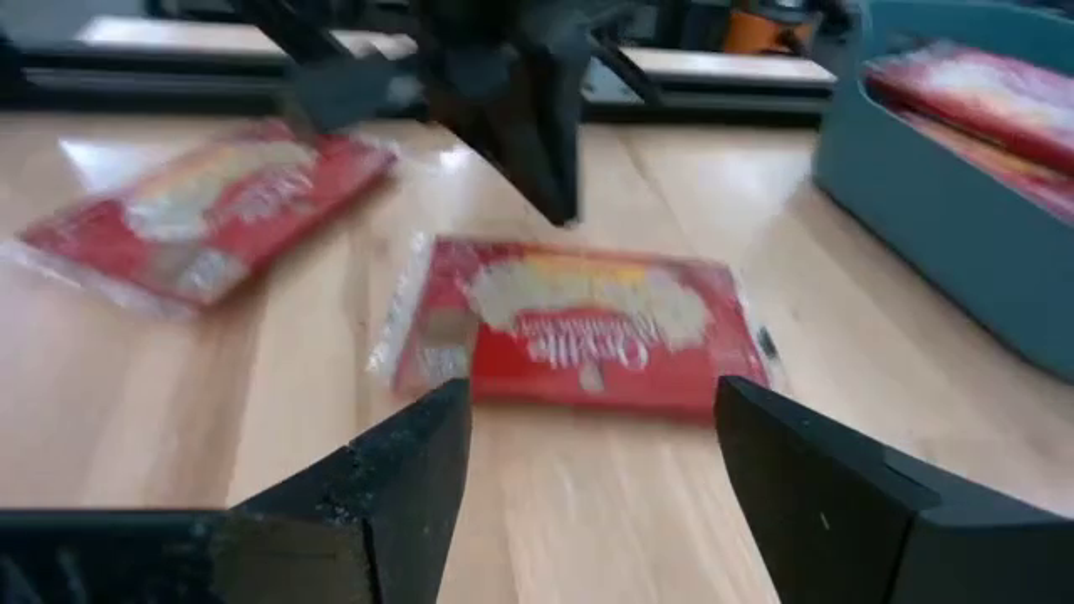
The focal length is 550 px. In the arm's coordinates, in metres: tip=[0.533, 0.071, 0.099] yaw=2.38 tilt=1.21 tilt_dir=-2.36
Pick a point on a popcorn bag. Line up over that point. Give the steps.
Popcorn bag: at (173, 237)
Where the gripper would land: (550, 590)
Error right in the picture ≈ -0.178 m
Error up in the picture ≈ 0.141 m
Picture right, in the arm's axes = (cos(yaw), sin(yaw)) = (cos(2.38), sin(2.38)) = (-0.724, 0.690)
Picture up, in the arm's axes = (-sin(yaw), cos(yaw)) = (-0.690, -0.724)
Move = error right × picture right + error up × picture up = -0.178 × (-0.724, 0.690) + 0.141 × (-0.690, -0.724) = (0.032, -0.225) m
New position = tip + move = (0.533, 0.071) + (0.032, -0.225) = (0.565, -0.154) m
Distance to move = √(0.032² + (-0.225)²) = 0.227 m
Already lined up (within 0.02 m)? 0.227 ≥ 0.02, so no
